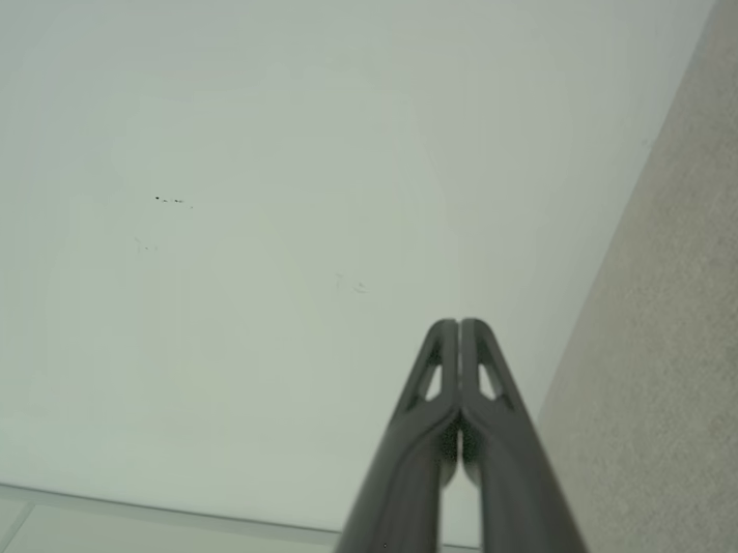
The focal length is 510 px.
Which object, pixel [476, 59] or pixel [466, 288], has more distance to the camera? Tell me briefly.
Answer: The farther one is pixel [466, 288].
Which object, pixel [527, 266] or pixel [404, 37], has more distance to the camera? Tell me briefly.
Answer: The farther one is pixel [527, 266].
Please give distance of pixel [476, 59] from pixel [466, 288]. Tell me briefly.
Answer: About 0.289 metres.
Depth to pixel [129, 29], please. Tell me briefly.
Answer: Approximately 0.597 metres.
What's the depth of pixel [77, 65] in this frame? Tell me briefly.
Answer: 0.613 metres or so.
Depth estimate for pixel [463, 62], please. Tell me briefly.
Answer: About 0.537 metres.
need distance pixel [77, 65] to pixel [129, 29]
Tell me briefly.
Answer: About 0.072 metres apart.
